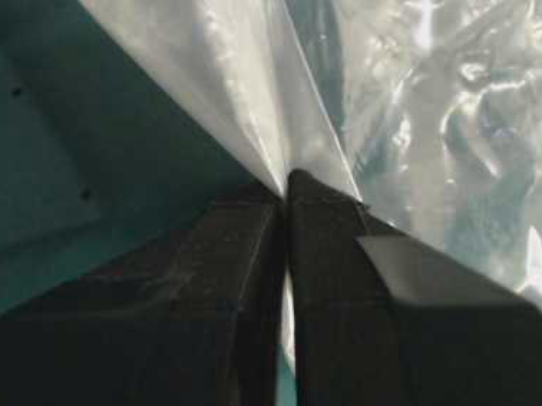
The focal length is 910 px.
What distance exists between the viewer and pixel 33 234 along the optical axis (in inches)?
5.00

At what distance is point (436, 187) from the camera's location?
168 mm

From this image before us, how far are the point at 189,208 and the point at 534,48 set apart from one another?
0.239ft

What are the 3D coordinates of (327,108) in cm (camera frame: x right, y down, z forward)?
(1.0, -1.7, 16.3)

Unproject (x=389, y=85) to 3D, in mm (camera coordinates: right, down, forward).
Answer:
(22, -22, 166)

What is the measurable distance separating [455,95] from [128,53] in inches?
2.38

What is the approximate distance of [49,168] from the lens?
0.13 meters

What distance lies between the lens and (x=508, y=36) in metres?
0.17

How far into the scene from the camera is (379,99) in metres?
0.17

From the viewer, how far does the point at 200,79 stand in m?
0.16

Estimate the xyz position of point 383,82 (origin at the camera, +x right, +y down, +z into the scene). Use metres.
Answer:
(0.021, -0.022, 0.166)

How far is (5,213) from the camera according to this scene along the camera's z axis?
125 mm

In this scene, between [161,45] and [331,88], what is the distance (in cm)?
3.1

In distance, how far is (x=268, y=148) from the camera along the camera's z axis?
0.515 feet

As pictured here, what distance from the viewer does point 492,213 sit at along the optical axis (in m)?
0.17

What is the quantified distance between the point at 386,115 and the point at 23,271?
7.2 centimetres

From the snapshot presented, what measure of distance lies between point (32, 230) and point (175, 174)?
3.6cm
